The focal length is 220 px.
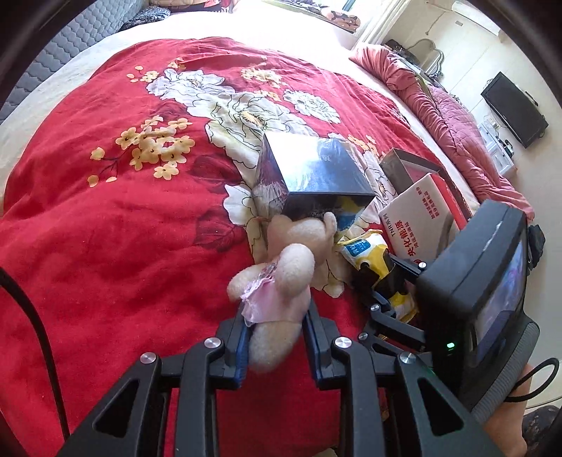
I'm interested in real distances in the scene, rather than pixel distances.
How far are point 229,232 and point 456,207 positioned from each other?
234 millimetres

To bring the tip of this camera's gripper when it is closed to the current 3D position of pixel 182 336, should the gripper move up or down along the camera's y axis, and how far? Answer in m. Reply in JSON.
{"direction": "down", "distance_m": 0.026}

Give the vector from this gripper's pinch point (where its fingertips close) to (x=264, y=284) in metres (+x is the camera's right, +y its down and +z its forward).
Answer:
(-0.007, -0.016, -0.028)

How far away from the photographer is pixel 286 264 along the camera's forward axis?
101 millimetres

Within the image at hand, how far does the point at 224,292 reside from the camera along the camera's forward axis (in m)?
0.150

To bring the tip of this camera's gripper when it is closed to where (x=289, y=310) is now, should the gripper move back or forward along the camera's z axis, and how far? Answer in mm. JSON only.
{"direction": "back", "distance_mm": 31}

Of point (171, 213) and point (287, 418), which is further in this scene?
point (171, 213)

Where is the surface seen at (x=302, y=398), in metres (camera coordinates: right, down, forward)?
(0.017, 0.111, 0.129)

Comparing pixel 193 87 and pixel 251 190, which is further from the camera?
pixel 193 87

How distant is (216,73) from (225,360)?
0.424 metres

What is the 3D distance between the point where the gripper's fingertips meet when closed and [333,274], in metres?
0.079

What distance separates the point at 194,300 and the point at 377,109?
553mm

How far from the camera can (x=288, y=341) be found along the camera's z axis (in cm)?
9.5

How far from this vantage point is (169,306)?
13.3cm

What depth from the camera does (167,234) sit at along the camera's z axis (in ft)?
0.482

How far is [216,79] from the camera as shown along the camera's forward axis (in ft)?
0.904

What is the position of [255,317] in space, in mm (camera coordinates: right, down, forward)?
(-11, 33, 95)

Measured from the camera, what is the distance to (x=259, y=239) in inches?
7.04

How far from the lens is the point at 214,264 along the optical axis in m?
0.155

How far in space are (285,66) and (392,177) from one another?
1.177 feet

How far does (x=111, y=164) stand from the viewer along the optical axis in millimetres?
156

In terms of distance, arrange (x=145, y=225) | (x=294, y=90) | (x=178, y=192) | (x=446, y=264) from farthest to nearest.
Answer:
1. (x=294, y=90)
2. (x=178, y=192)
3. (x=145, y=225)
4. (x=446, y=264)

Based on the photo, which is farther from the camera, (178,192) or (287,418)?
(178,192)

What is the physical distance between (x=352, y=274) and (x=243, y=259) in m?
0.105

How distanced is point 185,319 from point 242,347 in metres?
0.074

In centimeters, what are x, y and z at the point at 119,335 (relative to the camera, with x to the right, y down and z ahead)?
(-10.8, 6.1, 10.8)

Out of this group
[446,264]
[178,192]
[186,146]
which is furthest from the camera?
[186,146]
